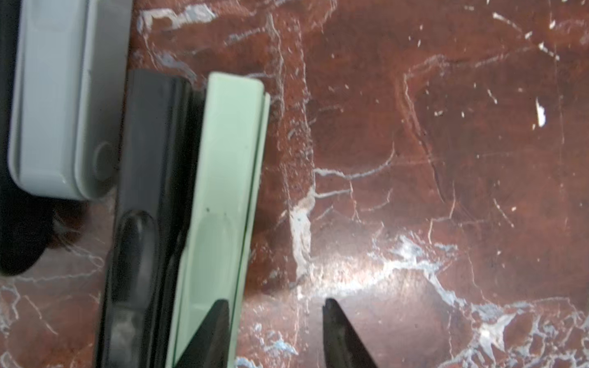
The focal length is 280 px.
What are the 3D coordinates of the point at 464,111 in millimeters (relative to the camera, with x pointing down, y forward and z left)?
(-36, 149, -89)

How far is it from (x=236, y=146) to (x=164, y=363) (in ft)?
0.275

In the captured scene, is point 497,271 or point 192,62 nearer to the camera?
point 192,62

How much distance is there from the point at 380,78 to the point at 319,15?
43 mm

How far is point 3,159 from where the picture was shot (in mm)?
94

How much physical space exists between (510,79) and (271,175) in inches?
5.31

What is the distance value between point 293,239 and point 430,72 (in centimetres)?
10.7

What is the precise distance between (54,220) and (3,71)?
2.62 inches

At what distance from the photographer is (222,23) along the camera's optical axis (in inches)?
4.95

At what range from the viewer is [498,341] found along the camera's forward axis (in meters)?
0.166

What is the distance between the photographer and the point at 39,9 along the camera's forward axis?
8.6 cm

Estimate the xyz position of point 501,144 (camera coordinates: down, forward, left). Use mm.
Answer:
(-21, 154, -109)

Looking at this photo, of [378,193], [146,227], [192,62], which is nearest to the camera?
[146,227]

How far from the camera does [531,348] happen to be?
0.170m

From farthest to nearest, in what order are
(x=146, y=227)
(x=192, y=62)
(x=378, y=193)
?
(x=378, y=193)
(x=192, y=62)
(x=146, y=227)

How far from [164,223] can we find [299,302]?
81mm

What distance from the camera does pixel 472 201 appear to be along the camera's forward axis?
15.5 cm

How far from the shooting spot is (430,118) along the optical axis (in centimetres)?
14.7

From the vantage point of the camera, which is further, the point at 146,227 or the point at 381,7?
the point at 381,7

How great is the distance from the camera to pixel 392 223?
150 millimetres

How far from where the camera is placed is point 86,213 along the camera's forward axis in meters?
0.127

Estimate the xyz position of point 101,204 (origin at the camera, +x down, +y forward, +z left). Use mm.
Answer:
(9, 128, 93)

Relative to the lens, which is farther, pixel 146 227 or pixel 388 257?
pixel 388 257
